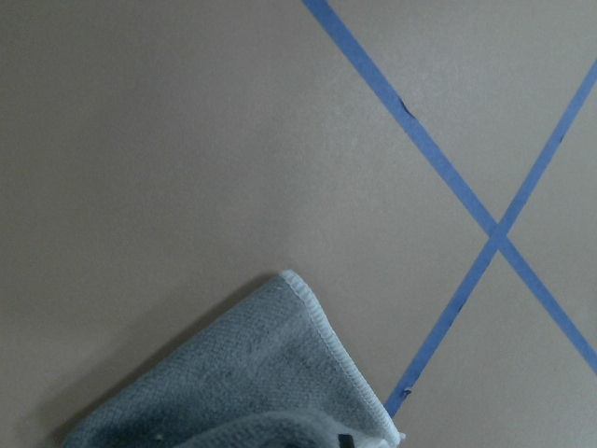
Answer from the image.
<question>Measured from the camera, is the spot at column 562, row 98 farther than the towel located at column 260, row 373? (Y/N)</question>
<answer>Y</answer>
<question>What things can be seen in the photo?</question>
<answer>A grey-blue cloth, strips of blue tape, a plain light surface, and part of a dark object at the bottom edge are in view.</answer>
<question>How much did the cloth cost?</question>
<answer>The photo doesn't show what the cloth cost, so I can't tell.</answer>
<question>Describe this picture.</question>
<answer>A grey-blue cloth lies on a plain surface near two crossing strips of blue tape, with something dark at the bottom edge.</answer>
